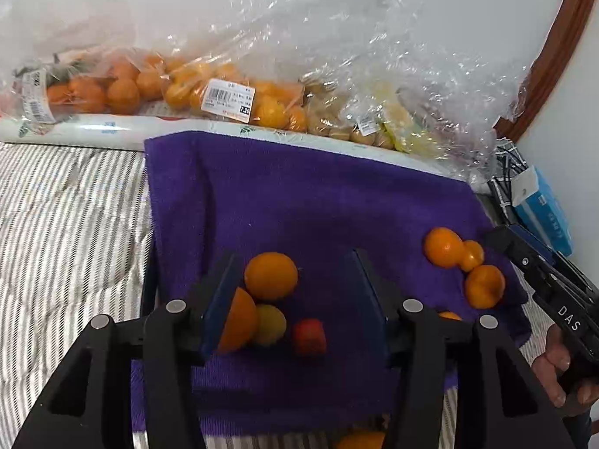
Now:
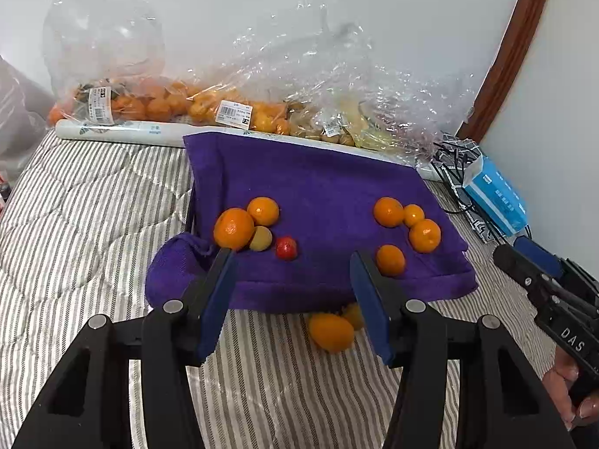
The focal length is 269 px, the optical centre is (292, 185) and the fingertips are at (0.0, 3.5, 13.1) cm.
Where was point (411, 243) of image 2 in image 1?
[466, 295]
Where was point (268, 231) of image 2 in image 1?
[278, 312]
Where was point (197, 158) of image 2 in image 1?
[166, 174]
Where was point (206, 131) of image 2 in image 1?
[182, 130]
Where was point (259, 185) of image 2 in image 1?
[264, 216]
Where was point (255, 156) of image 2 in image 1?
[256, 169]
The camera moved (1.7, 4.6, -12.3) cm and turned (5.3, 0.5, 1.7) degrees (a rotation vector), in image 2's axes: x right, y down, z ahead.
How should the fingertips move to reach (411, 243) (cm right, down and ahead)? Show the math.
Same point in image 1: (466, 295)
Lens distortion: too large to triangulate
Estimated depth ≈ 31.7 cm
Right of the camera ≈ 15.4 cm
Down from the camera ≈ 7.4 cm
Offset = (right, down, depth) − fingertips = (15.4, 7.4, 31.7) − (0.0, 3.5, 13.1) = (15.4, 3.9, 18.6) cm
Between the fingers? no
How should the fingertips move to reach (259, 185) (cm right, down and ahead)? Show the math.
Same point in image 1: (264, 216)
Lens distortion: small
With the camera's turn undone = (264, 216) rotated by (-5.3, -0.5, -1.7) degrees = (262, 242)
Parallax in y = 242 − 185 = 57 px
Pixels from centre = 242 − 185 = 57 px
Depth = (focal length × move down − pixels from centre × move ahead) ÷ parallax = (269 × 4.6 − 57 × (-12.3)) ÷ 57 = (1237.4 − (-701.1)) ÷ 57 = 1938.5 ÷ 57 = 34.0 cm
Right of the camera = (x − centre x) × depth ÷ focal length = (259 − 292) × 34.0 ÷ 269 = -4.2 cm
Down from the camera = (y − centre y) × depth ÷ focal length = (185 − 185) × 34.0 ÷ 269 = 0.0 cm
Offset = (right, down, depth) − fingertips = (-4.2, 0.0, 34.0) − (0.0, 3.5, 13.1) = (-4.2, -3.5, 20.9) cm
Between the fingers? no
